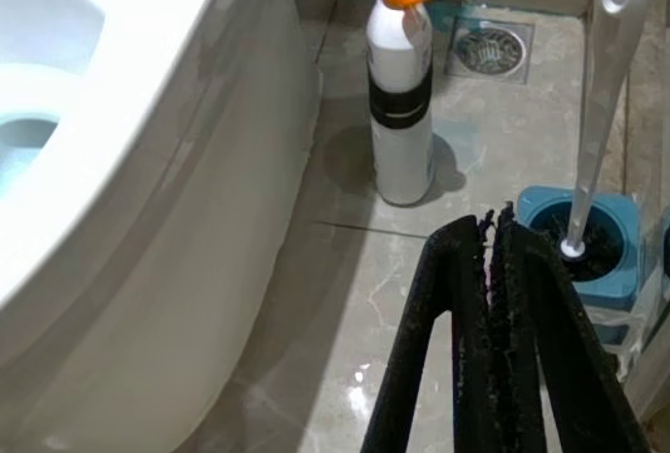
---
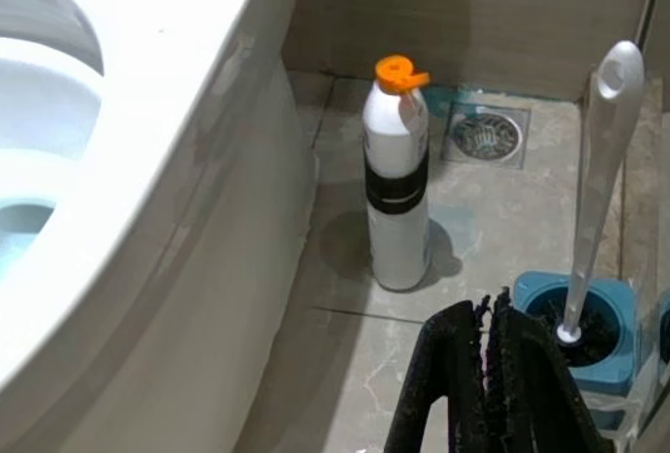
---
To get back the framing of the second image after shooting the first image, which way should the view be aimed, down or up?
up
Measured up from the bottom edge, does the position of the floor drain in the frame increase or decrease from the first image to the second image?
decrease
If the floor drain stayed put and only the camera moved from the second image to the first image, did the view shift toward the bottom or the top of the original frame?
the bottom
